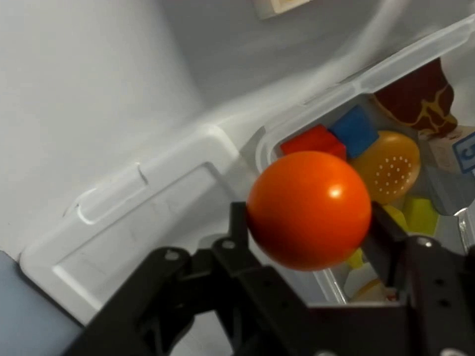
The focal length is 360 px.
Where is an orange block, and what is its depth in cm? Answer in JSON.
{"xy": [309, 218], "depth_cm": 13.9}
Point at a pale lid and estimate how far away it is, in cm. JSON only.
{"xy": [119, 242], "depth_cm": 31.4}
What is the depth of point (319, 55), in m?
0.29
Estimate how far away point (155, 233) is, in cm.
31.8
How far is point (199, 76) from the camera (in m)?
0.28
